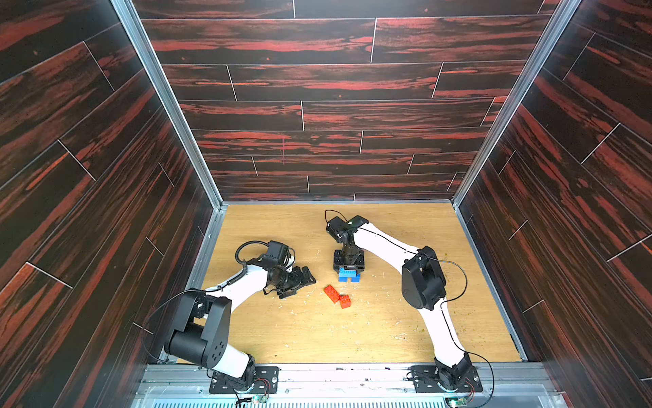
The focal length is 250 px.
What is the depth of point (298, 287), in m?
0.805
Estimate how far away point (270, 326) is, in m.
0.864
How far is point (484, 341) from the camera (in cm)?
82.9
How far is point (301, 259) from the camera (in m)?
1.032
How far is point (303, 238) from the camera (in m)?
1.094
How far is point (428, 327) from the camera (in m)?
0.636
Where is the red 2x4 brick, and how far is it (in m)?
(333, 295), 0.910 m
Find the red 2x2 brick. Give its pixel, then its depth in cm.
(345, 301), 87.4 cm
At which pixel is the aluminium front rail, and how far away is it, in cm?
(374, 385), 74.8 cm
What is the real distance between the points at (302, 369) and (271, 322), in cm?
18.5
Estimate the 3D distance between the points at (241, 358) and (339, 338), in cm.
33.4
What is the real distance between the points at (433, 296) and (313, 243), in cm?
57.9
